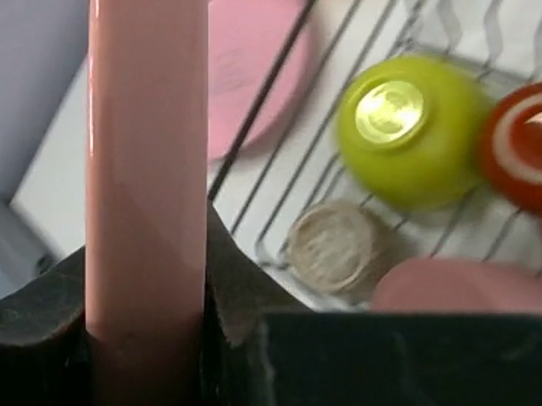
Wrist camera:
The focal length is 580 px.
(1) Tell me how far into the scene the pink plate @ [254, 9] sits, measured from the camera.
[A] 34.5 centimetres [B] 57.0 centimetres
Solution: B
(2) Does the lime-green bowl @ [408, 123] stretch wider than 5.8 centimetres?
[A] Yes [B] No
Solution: A
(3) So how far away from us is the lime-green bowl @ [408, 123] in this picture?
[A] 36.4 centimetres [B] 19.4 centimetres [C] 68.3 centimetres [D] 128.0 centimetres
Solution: A
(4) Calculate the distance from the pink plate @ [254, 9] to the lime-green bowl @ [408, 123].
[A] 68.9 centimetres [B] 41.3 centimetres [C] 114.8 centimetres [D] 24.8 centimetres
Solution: D
